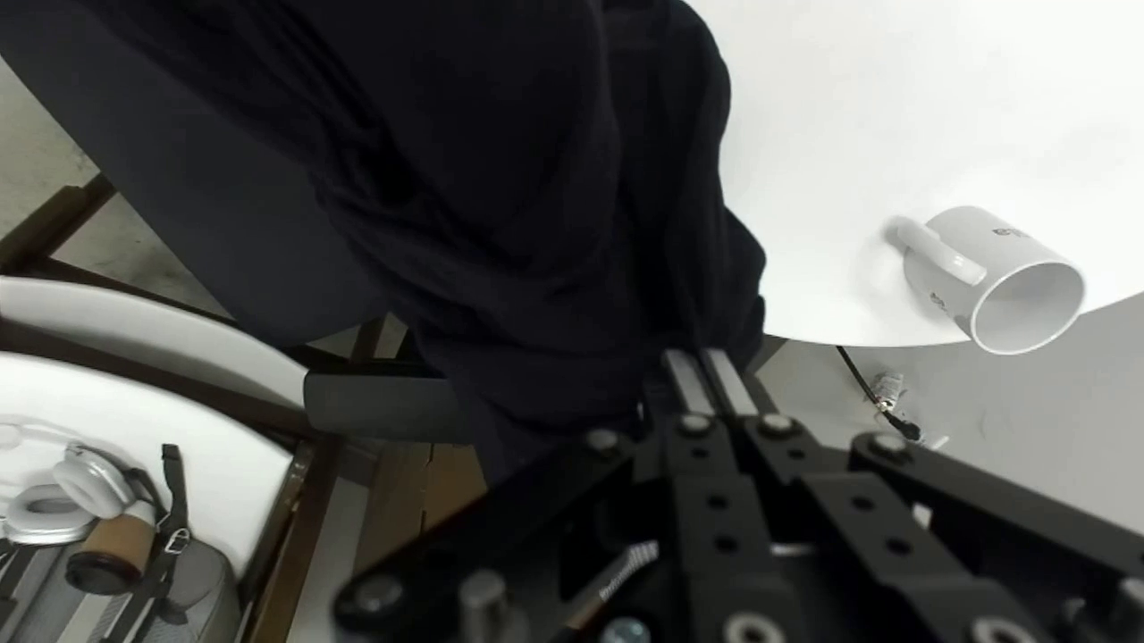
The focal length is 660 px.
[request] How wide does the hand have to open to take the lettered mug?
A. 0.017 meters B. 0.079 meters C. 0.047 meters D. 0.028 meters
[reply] B. 0.079 meters
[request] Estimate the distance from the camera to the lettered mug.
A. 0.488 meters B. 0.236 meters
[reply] A. 0.488 meters
